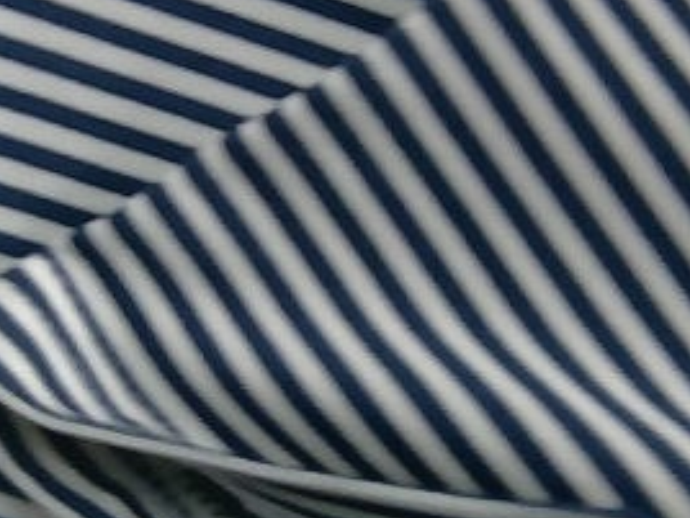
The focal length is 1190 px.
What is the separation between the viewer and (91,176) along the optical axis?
158 millimetres

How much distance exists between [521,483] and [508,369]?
0.014 m

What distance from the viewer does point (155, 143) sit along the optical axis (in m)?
0.157

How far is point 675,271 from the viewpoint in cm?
15.0

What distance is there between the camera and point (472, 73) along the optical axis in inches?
6.02

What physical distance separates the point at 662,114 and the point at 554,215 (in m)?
0.017

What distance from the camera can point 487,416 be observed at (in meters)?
0.144

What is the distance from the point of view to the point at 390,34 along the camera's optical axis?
154 mm

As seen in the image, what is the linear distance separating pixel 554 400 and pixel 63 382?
61mm

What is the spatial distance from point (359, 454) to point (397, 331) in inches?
0.63

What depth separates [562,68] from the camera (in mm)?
152

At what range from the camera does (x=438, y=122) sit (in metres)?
0.153

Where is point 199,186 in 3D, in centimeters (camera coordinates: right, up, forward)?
(-1.9, 0.9, 15.4)

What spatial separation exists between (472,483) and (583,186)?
0.039m

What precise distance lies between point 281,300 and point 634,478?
0.047 metres

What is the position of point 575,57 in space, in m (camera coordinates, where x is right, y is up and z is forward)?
(0.028, 0.025, 0.152)

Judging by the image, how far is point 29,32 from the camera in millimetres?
156

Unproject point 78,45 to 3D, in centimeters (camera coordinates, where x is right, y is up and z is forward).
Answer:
(-3.5, 2.9, 15.7)
